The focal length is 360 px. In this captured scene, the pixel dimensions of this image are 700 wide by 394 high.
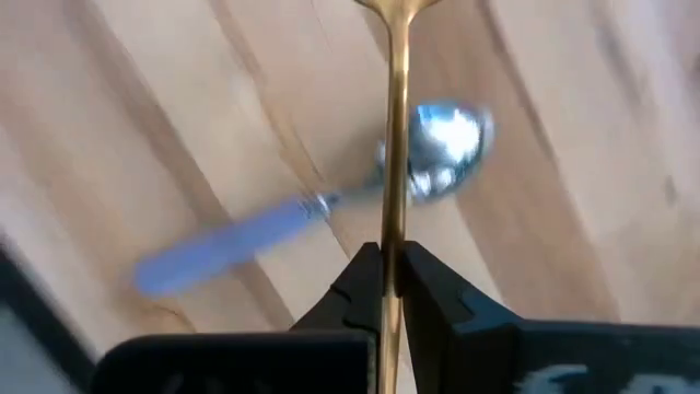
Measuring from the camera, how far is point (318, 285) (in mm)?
158

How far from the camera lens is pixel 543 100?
140 mm

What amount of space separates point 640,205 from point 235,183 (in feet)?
0.56

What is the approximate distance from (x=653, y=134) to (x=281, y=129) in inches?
5.86

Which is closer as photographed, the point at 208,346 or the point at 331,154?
the point at 208,346

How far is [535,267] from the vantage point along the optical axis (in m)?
0.15

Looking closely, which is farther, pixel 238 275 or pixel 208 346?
pixel 238 275

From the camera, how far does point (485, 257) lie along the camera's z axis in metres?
0.15

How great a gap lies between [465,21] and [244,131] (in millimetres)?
96

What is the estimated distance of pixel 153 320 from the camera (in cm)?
16.3

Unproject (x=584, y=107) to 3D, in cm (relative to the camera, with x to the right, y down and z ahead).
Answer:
(9.0, -3.6, 14.0)

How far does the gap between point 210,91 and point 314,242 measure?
75 millimetres

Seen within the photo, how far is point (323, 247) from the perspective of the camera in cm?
15.4

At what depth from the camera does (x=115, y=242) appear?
15.6 centimetres

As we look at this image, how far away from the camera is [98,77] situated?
0.14 m

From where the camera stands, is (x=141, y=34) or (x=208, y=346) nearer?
(x=208, y=346)

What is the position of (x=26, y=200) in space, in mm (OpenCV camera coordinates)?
(-143, 1, 153)
